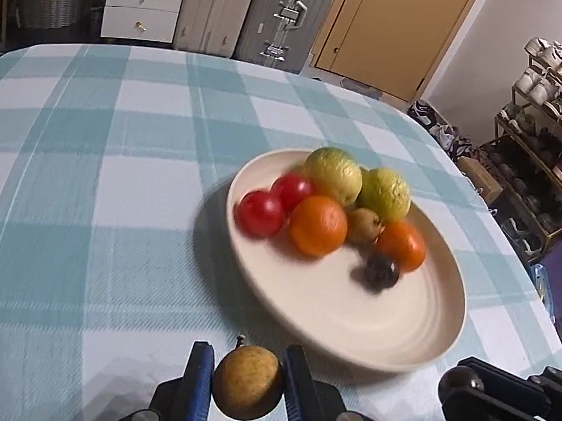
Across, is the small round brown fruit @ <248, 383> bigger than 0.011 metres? Yes.
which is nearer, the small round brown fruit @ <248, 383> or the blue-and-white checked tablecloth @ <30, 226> The small round brown fruit.
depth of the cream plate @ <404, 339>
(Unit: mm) 221 millimetres.
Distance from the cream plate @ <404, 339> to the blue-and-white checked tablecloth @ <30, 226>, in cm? 26.0 centimetres.
